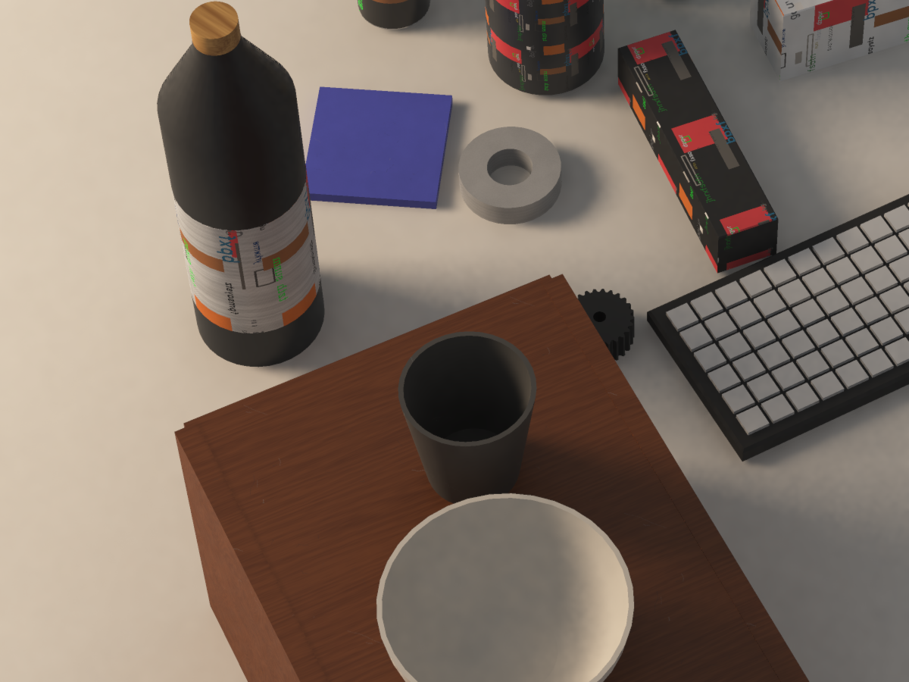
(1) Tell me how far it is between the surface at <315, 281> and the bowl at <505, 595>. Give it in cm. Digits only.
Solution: 40
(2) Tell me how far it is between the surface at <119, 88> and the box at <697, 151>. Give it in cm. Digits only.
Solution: 43
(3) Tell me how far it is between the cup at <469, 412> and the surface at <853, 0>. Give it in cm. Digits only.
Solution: 54
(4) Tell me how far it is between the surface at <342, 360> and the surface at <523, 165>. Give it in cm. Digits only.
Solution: 38
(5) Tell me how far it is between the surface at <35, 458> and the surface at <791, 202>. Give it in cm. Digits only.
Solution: 55
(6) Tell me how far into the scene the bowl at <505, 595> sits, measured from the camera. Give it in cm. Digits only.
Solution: 195
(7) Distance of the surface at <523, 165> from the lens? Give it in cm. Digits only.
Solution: 239
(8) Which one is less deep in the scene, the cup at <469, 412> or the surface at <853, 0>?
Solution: cup at <469, 412>
